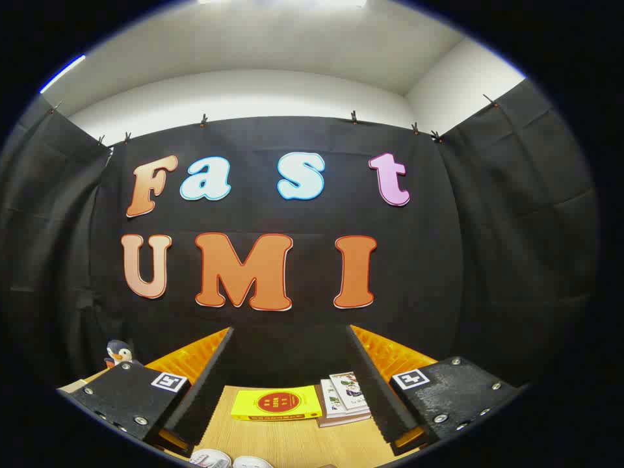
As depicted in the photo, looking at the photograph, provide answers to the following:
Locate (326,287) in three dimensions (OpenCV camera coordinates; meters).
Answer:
(0.055, 0.218, 0.736)

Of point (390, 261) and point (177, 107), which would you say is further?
point (177, 107)

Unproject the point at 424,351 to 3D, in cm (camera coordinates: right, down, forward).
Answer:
(52.2, 58.7, 71.8)

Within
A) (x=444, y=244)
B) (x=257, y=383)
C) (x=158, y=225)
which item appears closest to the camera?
(x=257, y=383)

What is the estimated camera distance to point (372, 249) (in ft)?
2.59

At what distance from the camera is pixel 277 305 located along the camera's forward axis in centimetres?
70.0

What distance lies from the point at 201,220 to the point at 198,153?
378 mm

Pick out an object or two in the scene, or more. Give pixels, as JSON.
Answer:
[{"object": "table", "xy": [283, 439]}]

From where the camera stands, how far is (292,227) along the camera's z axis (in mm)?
771

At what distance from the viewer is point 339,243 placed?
2.551 ft

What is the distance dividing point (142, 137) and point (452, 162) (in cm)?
172.8

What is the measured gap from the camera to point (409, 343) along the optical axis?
2.364 ft

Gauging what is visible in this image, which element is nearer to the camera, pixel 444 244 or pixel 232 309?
pixel 232 309

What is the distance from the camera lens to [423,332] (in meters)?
0.74

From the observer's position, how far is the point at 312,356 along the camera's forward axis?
0.67m

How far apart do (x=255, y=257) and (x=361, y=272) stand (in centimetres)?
39.2

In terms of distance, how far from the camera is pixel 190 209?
0.74 meters

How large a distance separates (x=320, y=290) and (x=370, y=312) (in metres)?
0.22
